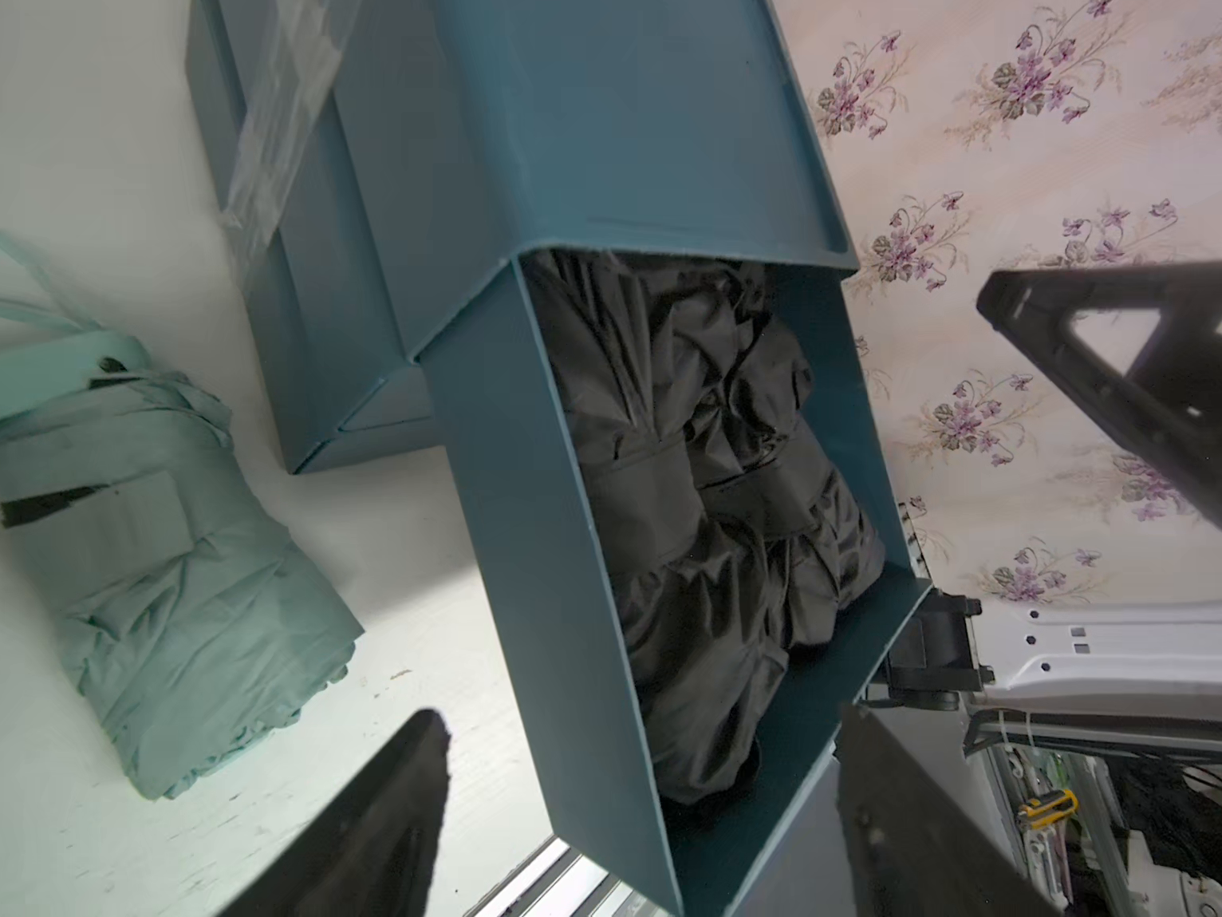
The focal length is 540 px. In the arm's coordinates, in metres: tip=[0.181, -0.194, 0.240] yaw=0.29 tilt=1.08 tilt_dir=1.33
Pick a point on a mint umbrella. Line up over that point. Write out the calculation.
Mint umbrella: at (162, 555)
Spot straight below the gripper: (307, 697)
Gap right in the image ≈ -0.068 m
Gap up in the image ≈ 0.046 m
Image right, in the arm's axes = (cos(yaw), sin(yaw)) = (cos(0.29), sin(0.29)) = (0.958, 0.286)
Image up, in the arm's axes = (-sin(yaw), cos(yaw)) = (-0.286, 0.958)
Move = gap right × image right + gap up × image up = -0.068 × (0.958, 0.286) + 0.046 × (-0.286, 0.958) = (-0.078, 0.025) m
Target = tip + move = (0.181, -0.194) + (-0.078, 0.025) = (0.103, -0.169) m
Distance to move = √((-0.078)² + 0.025²) = 0.082 m
Lined up already (within 0.02 m)? 0.082 ≥ 0.02, so no
